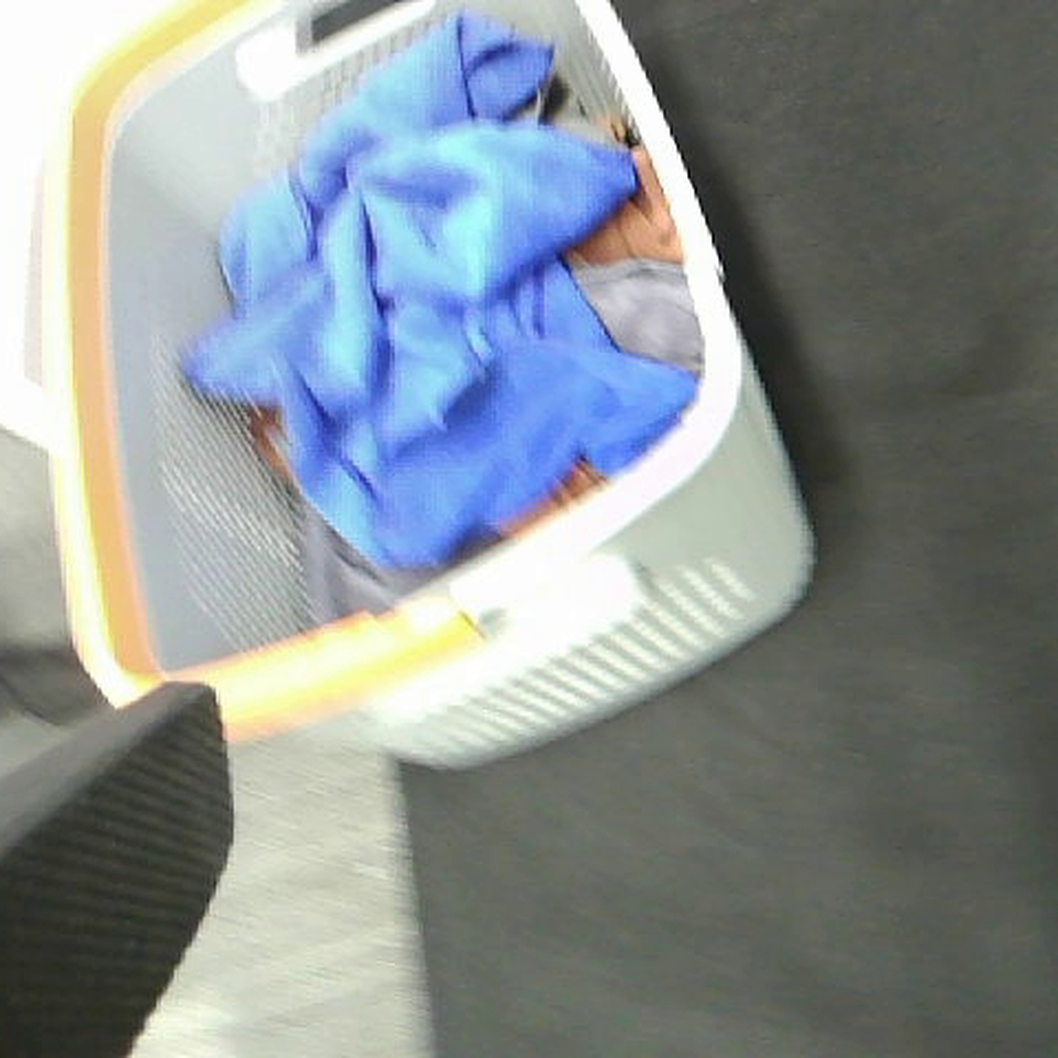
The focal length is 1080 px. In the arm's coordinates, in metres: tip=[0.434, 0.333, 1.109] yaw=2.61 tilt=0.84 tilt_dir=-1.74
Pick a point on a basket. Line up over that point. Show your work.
Basket: pixel (631, 640)
Where the gripper would land: (981, 904)
Error right in the picture ≈ -0.120 m
Error up in the picture ≈ 0.096 m
Picture right, in the arm's axes = (cos(yaw), sin(yaw)) = (cos(2.61), sin(2.61)) = (-0.862, 0.507)
Picture up, in the arm's axes = (-sin(yaw), cos(yaw)) = (-0.507, -0.862)
Move = error right × picture right + error up × picture up = -0.120 × (-0.862, 0.507) + 0.096 × (-0.507, -0.862) = (0.055, -0.144) m
Target = tip + move = (0.434, 0.333) + (0.055, -0.144) = (0.489, 0.189) m
Distance to move = √(0.055² + (-0.144)²) = 0.154 m
Already lined up (within 0.02 m)? 0.154 ≥ 0.02, so no
